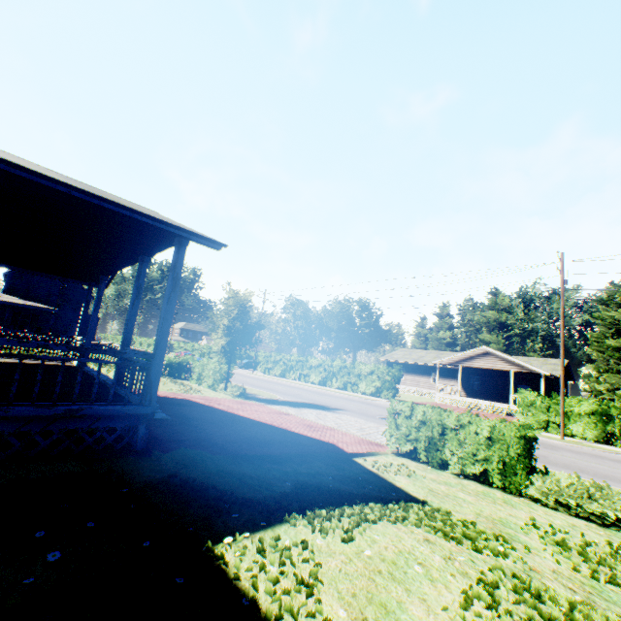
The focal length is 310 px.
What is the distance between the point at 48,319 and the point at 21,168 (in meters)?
46.2

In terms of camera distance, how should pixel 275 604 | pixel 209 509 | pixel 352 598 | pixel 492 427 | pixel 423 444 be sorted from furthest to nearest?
pixel 423 444 > pixel 492 427 > pixel 209 509 > pixel 352 598 > pixel 275 604

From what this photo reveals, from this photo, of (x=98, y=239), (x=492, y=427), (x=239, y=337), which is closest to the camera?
(x=98, y=239)

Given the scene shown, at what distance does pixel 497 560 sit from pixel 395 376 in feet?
92.7

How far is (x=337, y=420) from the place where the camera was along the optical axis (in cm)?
1558

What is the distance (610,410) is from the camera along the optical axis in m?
18.9

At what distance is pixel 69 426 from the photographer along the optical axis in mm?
5145

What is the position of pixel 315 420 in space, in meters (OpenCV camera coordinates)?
(0.26, 5.35, 15.09)

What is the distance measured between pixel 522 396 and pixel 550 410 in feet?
5.81

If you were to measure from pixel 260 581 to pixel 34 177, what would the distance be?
5878 mm

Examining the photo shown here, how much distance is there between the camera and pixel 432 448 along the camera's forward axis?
9695mm

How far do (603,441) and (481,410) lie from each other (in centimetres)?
1320

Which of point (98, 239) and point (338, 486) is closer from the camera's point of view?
point (338, 486)

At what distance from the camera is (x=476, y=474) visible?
29.3 feet

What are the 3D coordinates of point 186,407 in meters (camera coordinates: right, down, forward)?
(-4.70, 3.67, 11.79)

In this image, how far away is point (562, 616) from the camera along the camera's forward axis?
9.82ft

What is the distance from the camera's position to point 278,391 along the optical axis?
25750 millimetres

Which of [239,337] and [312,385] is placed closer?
[239,337]

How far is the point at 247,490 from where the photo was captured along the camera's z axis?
185 inches

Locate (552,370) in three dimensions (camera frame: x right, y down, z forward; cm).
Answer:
(2597, 640, 3331)

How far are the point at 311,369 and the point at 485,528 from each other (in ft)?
107

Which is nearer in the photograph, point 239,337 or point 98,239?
point 98,239

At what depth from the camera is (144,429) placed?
5852mm
